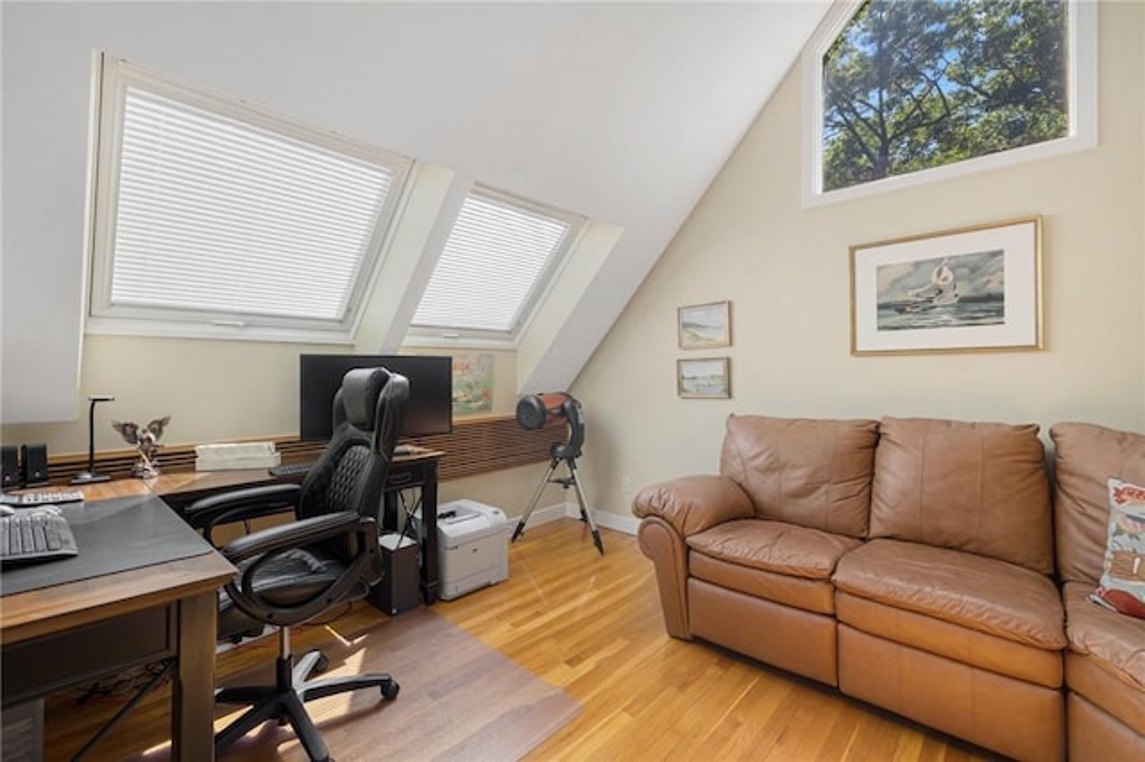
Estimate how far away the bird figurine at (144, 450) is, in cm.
219.5
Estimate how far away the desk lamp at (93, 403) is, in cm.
210.2
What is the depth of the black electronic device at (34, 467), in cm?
197.8
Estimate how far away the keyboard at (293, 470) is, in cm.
235.4
